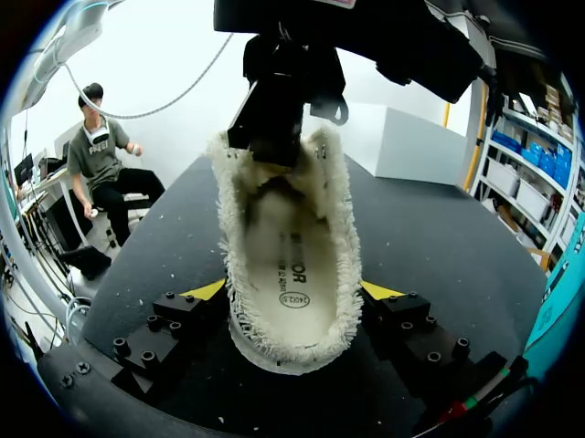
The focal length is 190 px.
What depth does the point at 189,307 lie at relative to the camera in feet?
0.218

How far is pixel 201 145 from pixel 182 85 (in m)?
0.551

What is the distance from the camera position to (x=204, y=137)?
1.329m

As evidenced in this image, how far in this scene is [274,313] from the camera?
0.093 meters

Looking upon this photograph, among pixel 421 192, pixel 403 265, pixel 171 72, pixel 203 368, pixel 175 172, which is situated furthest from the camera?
pixel 175 172

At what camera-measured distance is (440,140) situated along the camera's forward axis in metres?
0.313

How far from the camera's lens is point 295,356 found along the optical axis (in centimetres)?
6.9

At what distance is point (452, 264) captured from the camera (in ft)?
0.510

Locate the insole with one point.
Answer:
[288, 246]

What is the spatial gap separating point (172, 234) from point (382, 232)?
0.231 metres

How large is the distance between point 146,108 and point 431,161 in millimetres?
1862

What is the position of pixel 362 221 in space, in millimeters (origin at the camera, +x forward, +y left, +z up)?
(219, -82, -6)

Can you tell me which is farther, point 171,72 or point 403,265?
point 171,72

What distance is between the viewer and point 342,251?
0.333ft

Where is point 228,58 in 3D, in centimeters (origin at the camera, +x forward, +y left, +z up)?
(100.5, 47.1, 115.8)

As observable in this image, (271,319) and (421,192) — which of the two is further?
(421,192)

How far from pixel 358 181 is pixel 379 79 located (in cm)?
149.6

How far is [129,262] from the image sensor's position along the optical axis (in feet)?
0.440
